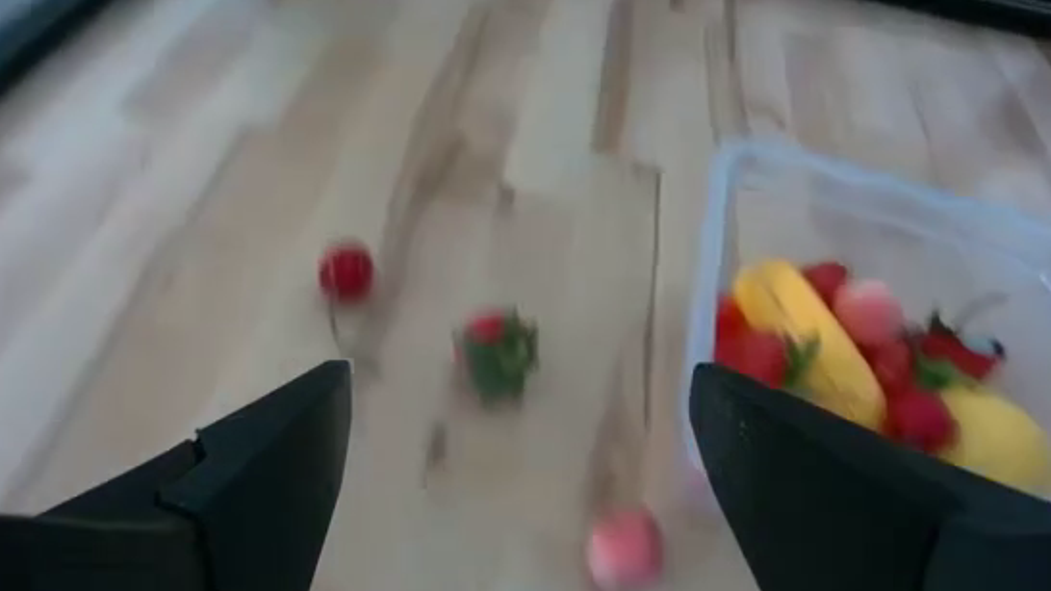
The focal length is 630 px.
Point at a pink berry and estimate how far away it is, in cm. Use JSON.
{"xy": [867, 303], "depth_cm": 25.9}
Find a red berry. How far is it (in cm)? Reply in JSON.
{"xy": [343, 272], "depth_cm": 26.9}
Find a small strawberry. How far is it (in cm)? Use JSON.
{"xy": [921, 426], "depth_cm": 22.6}
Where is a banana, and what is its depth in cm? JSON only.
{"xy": [776, 299], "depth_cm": 26.4}
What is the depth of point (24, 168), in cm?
30.6
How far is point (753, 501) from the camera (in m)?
0.09
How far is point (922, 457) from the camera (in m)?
0.07
